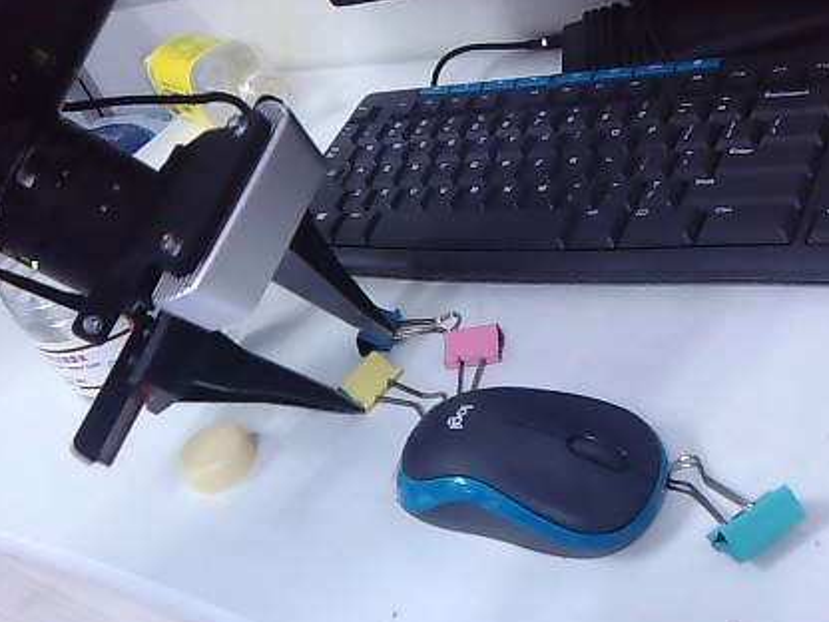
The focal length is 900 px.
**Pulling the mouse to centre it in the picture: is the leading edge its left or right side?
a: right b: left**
b

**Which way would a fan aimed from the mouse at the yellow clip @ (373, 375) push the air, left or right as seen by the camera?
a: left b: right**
a

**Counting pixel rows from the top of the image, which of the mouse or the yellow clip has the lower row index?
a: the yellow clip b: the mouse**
a

